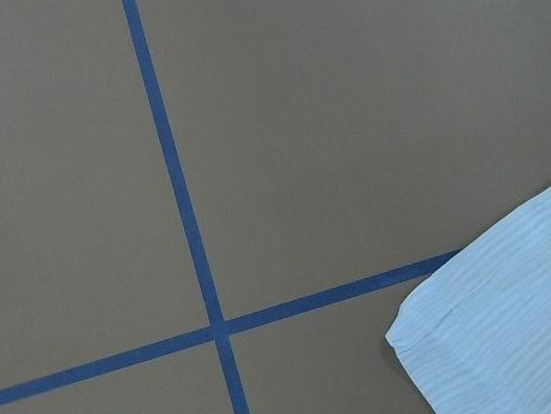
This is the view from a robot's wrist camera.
[request] Measure the spot at pixel [164, 117] to the cuff at [517, 355], straight line.
A) 29.6 cm
B) 54.3 cm
[reply] A) 29.6 cm
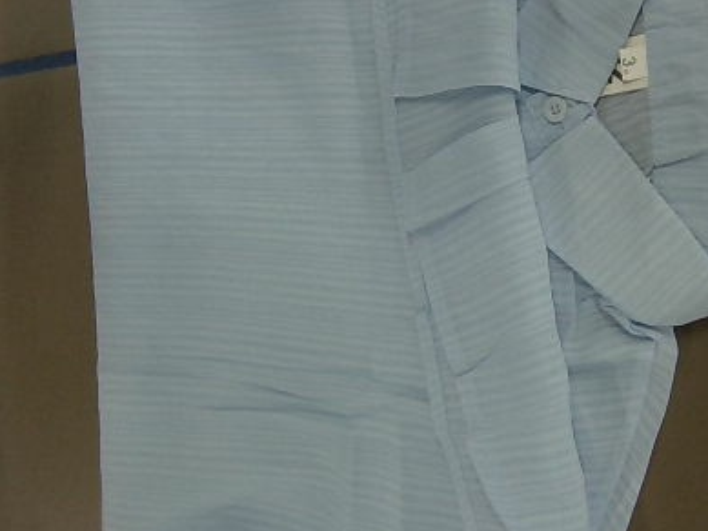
[request] Measure the spot at pixel [392, 524] to the shirt at [397, 220], straight line.
A) 15.1 cm
B) 28.0 cm
[reply] A) 15.1 cm
